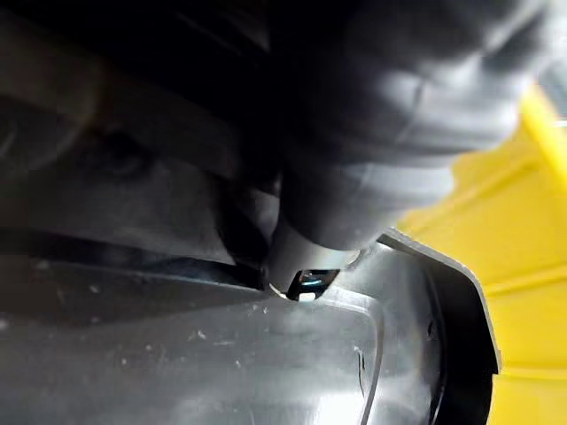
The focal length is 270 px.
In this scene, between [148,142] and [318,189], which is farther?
[148,142]

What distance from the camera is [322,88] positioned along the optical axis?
5.0cm

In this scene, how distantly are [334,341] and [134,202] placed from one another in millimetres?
117

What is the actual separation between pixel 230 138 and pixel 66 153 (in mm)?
60

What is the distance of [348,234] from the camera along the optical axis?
76mm

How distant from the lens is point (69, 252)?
9.9 centimetres

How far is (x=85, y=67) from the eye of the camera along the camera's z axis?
0.096 m

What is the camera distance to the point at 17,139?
0.091 m

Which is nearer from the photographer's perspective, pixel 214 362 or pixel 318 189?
pixel 318 189

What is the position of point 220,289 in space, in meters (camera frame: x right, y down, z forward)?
(-0.032, 0.031, 0.119)

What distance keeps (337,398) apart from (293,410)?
2.5 cm

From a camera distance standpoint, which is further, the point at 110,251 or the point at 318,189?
the point at 110,251

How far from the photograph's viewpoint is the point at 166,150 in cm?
10.9

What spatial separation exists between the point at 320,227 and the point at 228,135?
0.066 m

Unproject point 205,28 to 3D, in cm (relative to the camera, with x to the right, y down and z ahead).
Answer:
(-3.3, -7.3, 10.2)

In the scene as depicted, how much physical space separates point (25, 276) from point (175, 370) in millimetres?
63

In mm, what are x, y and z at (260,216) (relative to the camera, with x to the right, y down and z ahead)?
(-15, -2, 125)

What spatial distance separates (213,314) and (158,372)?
0.092ft

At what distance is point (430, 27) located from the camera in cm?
3.8

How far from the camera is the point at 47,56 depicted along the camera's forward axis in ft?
0.300

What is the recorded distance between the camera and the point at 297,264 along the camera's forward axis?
9.2 centimetres
